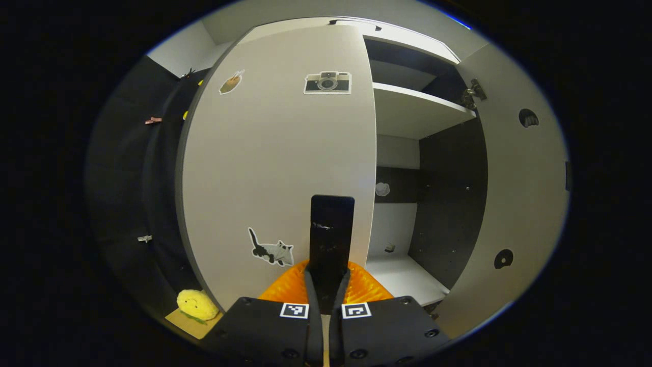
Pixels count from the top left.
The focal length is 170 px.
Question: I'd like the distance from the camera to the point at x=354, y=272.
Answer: The point at x=354, y=272 sits about 11.0cm away.

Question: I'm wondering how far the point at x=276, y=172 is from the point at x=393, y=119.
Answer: 29.7cm or so.

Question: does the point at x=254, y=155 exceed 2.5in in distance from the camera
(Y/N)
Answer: Y

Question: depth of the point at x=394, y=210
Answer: Roughly 45.5cm from the viewpoint.

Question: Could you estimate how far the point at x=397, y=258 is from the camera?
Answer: Somewhere near 44.8cm.

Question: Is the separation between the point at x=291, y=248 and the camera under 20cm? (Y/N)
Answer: Y

